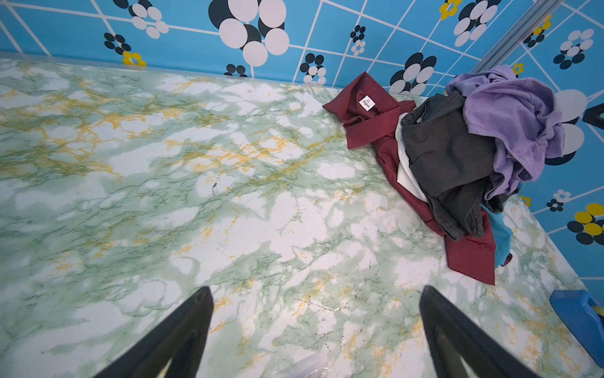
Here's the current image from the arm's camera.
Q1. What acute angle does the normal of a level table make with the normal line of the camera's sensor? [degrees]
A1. About 32°

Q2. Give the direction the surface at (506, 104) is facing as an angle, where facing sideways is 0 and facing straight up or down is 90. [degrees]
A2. About 53°

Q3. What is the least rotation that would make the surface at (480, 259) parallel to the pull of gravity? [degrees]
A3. About 74°

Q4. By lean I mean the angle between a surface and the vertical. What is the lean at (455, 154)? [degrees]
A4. About 43°

